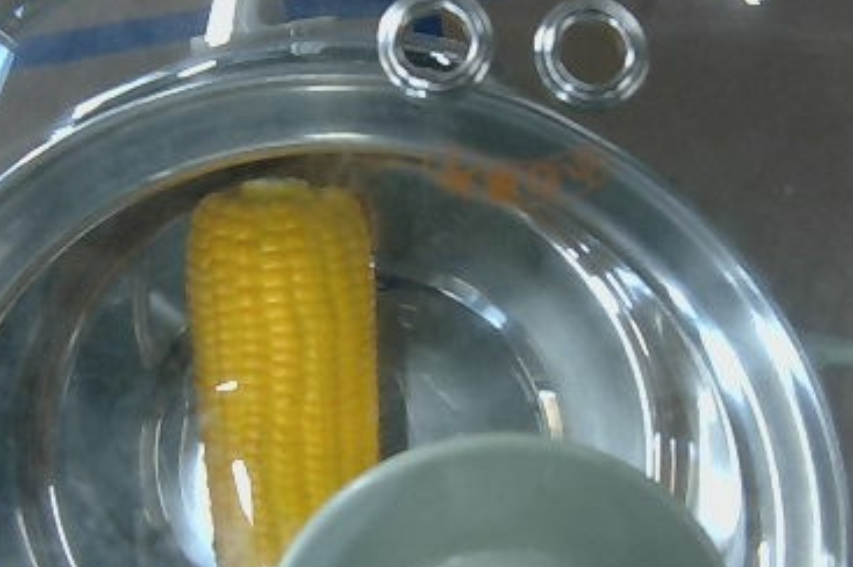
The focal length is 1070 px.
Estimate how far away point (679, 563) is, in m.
0.152
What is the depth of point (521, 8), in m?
0.355
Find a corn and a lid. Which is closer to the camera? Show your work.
Corn: at (280, 247), depth ≈ 27.8 cm
Lid: at (579, 133), depth ≈ 25.2 cm
Comparison: 25.2 < 27.8
Answer: lid
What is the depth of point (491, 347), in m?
0.329
